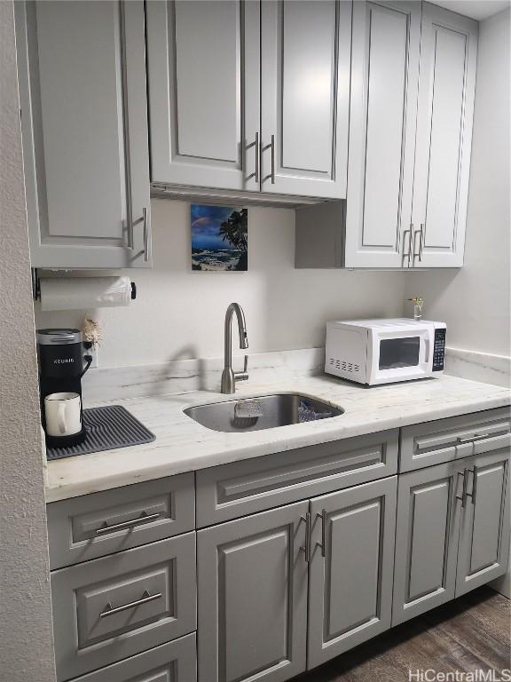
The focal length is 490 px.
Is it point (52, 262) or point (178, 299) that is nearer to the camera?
point (52, 262)

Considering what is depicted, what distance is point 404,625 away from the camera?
6.64ft

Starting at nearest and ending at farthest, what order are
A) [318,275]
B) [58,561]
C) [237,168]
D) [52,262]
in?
1. [58,561]
2. [52,262]
3. [237,168]
4. [318,275]

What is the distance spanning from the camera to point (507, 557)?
2.20 meters

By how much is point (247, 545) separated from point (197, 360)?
32.4 inches

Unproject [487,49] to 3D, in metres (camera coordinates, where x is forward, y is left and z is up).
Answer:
(2.17, -1.03, 1.30)

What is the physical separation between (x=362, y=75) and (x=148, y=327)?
1286 millimetres

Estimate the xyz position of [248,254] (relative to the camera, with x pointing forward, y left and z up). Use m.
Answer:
(2.15, 0.03, 0.38)

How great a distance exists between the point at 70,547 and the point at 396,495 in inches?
44.6

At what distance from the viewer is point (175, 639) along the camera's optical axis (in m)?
1.37

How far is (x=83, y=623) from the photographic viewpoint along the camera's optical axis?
123cm

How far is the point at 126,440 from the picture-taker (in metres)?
1.44

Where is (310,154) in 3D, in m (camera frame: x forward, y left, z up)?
(1.80, -0.20, 0.69)

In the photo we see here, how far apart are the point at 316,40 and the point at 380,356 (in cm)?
125

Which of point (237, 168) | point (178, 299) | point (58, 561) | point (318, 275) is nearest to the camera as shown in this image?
point (58, 561)

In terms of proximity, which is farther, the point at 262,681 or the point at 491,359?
the point at 491,359

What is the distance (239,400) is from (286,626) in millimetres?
805

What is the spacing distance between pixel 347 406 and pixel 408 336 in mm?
558

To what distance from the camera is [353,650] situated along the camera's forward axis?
1.89 meters

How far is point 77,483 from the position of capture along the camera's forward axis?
1.17 meters

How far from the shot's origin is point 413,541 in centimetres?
186

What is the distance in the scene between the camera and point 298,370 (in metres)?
2.32

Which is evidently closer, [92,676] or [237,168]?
[92,676]
